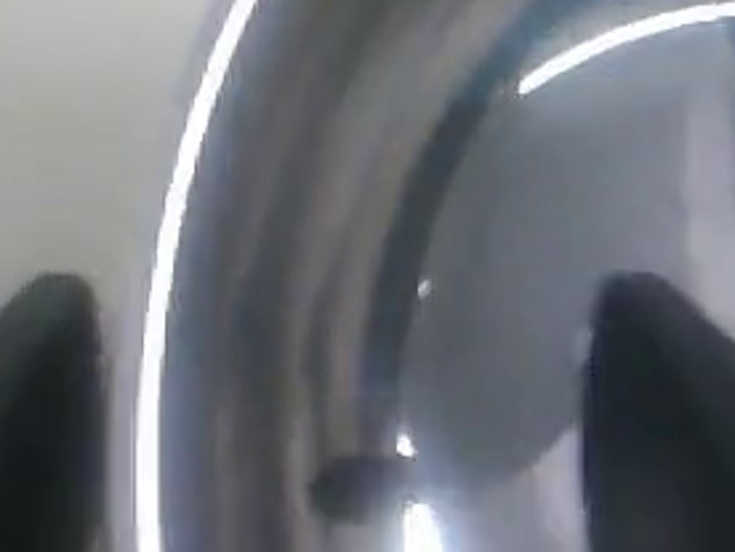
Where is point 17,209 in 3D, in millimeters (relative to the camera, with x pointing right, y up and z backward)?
(-41, 8, -156)

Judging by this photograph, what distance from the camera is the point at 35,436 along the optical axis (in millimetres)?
100

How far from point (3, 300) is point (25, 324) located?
0.048 meters

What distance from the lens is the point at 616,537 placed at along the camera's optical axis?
119mm

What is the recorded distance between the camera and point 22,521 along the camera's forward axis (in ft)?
0.324

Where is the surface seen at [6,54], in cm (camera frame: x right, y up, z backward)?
(-4.5, 2.7, -16.0)

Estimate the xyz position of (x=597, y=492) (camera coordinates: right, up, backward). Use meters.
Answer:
(0.021, -0.019, -0.125)

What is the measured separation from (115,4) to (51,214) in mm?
29

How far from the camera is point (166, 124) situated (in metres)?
0.163

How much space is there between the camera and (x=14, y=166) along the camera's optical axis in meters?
0.157

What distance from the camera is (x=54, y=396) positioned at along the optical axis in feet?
0.340

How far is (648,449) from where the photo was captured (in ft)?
0.356

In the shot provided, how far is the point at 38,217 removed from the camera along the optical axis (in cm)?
15.6

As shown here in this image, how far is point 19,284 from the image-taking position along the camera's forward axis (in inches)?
6.06
